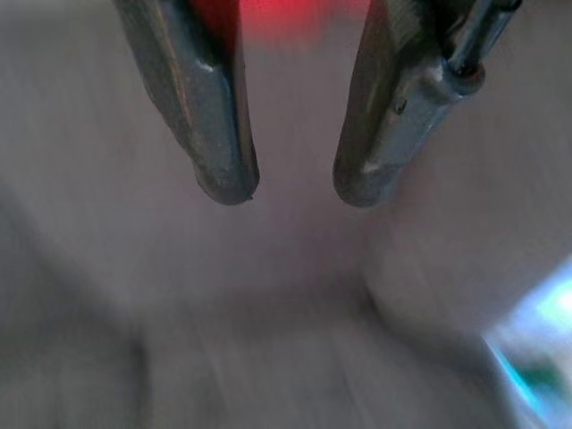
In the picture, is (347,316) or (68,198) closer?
(68,198)

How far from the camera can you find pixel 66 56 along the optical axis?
0.334 m

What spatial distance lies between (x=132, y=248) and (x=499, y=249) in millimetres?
425

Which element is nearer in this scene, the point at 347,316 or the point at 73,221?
the point at 73,221

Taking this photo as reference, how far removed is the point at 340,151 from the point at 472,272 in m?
0.397

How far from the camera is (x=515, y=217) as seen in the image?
13.27 inches

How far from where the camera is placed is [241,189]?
8.6cm

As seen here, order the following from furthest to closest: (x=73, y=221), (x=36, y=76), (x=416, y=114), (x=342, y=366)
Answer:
(x=342, y=366) → (x=73, y=221) → (x=36, y=76) → (x=416, y=114)

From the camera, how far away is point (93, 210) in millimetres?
396

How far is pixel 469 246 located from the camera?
38.8 centimetres

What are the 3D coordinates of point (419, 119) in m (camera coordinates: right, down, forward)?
(0.023, -0.017, 0.061)

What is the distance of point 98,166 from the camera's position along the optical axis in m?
0.365

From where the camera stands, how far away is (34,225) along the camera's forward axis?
0.414 metres

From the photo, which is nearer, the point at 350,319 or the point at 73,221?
the point at 73,221

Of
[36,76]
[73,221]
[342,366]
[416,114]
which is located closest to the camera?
[416,114]

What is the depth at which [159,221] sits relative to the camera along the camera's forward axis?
410 mm

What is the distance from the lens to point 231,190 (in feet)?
0.281

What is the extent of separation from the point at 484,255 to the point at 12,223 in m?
0.551

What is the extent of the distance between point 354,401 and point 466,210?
407 millimetres

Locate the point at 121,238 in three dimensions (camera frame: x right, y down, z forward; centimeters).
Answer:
(-20.4, 2.9, 42.4)

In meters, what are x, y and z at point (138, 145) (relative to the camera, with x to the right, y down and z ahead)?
(-0.154, -0.070, 0.355)

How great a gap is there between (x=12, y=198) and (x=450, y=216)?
0.486 meters

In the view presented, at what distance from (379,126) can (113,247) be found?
44.0 cm
